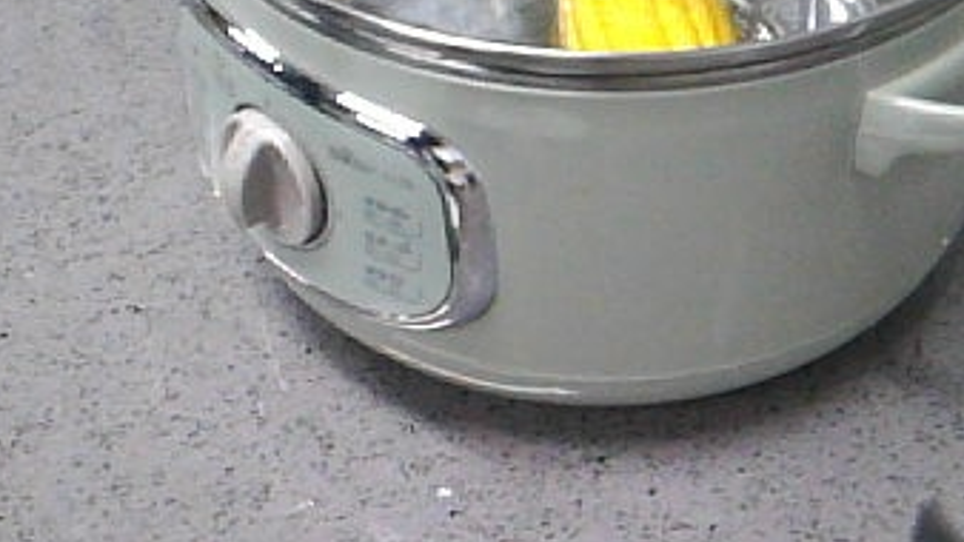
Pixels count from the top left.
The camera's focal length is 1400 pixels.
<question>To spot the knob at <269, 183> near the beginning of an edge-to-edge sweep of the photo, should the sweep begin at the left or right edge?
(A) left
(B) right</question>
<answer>A</answer>
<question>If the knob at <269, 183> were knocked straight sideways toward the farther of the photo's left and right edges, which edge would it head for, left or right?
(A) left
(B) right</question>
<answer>B</answer>
